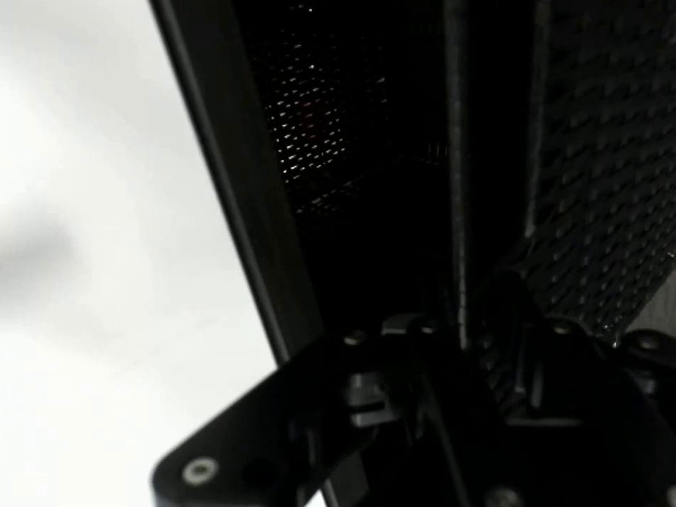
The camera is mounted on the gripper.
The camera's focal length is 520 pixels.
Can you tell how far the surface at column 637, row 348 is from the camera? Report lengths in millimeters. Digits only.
115
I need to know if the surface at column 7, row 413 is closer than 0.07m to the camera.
nope
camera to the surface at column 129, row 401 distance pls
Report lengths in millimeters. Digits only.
137
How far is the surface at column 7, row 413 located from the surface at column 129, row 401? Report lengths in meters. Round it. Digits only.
0.03
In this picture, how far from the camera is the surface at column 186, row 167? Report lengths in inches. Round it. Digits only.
5
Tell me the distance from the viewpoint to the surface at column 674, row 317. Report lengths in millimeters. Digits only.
1392
